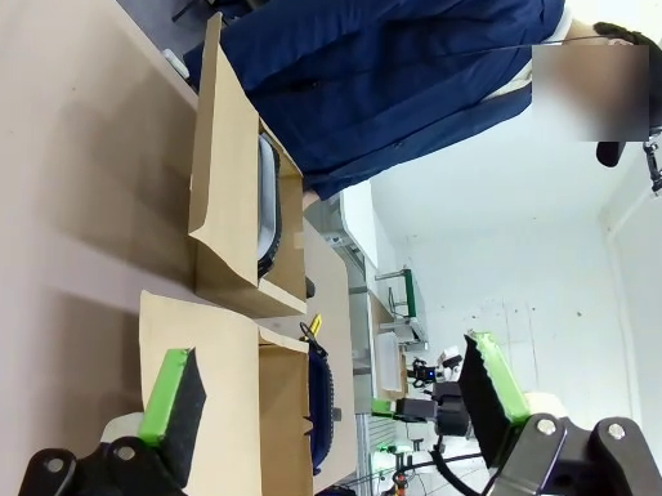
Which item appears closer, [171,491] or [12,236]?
[171,491]

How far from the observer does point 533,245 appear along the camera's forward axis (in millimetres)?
3908

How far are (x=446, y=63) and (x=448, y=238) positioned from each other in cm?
370.3

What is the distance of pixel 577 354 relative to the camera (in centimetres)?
337.8

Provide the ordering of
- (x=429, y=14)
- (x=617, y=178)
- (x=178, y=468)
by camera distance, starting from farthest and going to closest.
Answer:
(x=617, y=178)
(x=429, y=14)
(x=178, y=468)

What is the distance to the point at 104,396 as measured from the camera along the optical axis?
14.70 inches

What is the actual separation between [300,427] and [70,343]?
1.263 ft

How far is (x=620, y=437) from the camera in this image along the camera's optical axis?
0.287 ft

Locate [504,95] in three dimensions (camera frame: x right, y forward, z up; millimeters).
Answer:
(309, 760, 266)

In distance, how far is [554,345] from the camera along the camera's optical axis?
11.454 ft

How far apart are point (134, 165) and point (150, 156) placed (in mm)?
34

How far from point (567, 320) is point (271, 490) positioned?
3586 mm

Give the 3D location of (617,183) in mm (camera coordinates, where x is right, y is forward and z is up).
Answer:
(2429, 3414, 521)

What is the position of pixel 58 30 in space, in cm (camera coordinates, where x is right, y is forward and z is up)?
(-25.5, 35.3, 20.4)

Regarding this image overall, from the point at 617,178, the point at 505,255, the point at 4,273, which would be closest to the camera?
the point at 4,273

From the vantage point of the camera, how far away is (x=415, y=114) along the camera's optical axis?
762mm

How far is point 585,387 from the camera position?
127.61 inches

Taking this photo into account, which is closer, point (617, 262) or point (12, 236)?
point (12, 236)

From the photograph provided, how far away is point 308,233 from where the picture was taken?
3.399 ft

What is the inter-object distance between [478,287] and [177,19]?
3182mm

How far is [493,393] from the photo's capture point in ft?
0.376

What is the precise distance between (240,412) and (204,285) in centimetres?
17.8
